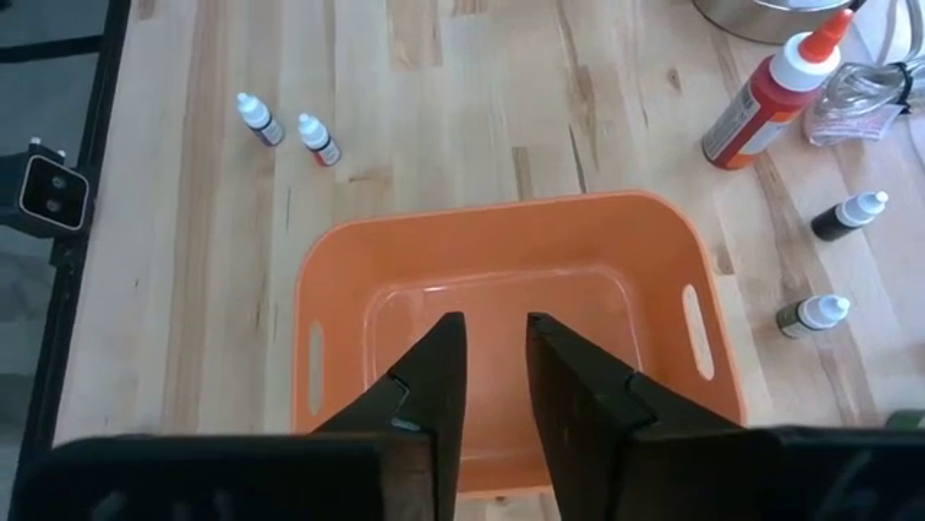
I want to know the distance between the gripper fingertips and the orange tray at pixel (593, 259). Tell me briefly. Approximately 0.204 m.
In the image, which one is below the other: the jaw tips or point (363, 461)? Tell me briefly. Point (363, 461) appears below the jaw tips in the image.
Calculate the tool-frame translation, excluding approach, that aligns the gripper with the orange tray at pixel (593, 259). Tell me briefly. You'd move 0.073 m right and 0.050 m down.
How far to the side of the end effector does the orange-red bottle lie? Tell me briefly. 0.163 m right to line up with the orange-red bottle.
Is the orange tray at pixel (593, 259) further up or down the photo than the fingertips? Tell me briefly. In the photo, the orange tray at pixel (593, 259) appears further up.
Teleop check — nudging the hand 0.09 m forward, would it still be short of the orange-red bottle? yes
